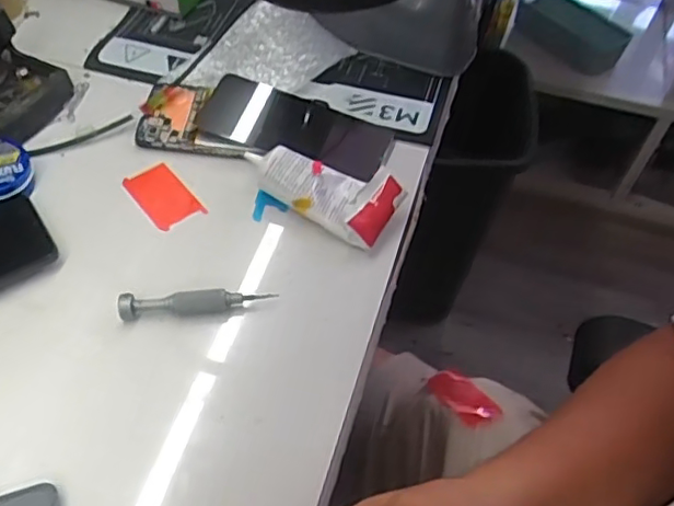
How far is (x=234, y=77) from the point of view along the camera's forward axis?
23.42 inches

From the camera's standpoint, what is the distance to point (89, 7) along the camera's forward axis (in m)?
0.694

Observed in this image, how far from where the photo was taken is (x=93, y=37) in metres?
0.646

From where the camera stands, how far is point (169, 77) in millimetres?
610

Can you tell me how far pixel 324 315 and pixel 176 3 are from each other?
1.266 ft

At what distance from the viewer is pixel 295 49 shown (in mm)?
596

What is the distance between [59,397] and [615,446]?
1.134ft

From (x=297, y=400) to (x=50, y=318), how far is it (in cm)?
18.2

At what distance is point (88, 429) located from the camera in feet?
1.304

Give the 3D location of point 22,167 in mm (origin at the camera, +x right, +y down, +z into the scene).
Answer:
(-249, -68, 500)

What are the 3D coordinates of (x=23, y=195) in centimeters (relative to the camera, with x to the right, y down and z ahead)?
(-24.3, -4.5, 49.0)

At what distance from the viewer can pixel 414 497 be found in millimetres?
326

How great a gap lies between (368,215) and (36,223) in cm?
24.8

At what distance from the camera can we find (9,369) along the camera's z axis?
421 millimetres

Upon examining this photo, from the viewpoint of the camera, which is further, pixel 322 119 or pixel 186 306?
pixel 322 119

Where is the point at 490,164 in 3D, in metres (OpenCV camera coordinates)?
(0.226, -0.130, 0.989)

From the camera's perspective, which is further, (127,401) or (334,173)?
(334,173)

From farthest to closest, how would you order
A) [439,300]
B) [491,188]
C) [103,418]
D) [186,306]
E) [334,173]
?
[439,300] > [491,188] > [334,173] > [186,306] > [103,418]

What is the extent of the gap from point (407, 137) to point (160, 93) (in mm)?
221

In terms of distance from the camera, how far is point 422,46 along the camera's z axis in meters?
0.635

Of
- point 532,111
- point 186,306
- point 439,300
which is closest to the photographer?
point 186,306

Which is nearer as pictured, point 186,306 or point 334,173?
point 186,306
